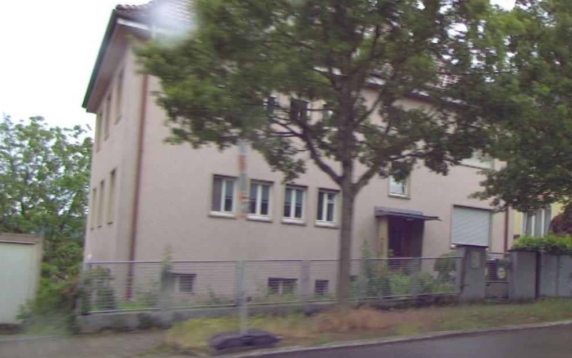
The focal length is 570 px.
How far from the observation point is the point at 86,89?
79.7ft

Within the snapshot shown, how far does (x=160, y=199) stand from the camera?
16350 millimetres

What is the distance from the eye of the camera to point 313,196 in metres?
18.2

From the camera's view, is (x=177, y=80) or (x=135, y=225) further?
(x=135, y=225)

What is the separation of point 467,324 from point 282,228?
9.63m

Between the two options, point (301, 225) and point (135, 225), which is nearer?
point (135, 225)

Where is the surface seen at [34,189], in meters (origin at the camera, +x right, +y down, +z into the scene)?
(-15.18, 0.67, 36.07)

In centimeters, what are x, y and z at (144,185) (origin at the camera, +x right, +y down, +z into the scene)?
(-389, 19, 1620)

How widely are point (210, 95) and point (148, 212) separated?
357 inches

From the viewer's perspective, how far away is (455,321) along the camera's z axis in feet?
29.0

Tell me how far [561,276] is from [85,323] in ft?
41.6

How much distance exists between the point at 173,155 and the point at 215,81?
8.18 m

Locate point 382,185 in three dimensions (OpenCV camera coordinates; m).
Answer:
(3.28, 0.21, 19.26)

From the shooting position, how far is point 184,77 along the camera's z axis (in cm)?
824

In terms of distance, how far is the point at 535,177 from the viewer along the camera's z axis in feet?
43.9

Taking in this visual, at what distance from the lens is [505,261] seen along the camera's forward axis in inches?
595

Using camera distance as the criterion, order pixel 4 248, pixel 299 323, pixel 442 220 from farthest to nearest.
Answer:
pixel 442 220 > pixel 4 248 > pixel 299 323

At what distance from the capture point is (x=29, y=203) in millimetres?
37205

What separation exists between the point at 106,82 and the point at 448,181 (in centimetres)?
1276

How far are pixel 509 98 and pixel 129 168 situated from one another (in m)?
10.5

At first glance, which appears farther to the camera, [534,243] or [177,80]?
[534,243]

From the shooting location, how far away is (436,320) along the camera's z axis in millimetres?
8902

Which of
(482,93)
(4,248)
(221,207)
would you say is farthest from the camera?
(221,207)
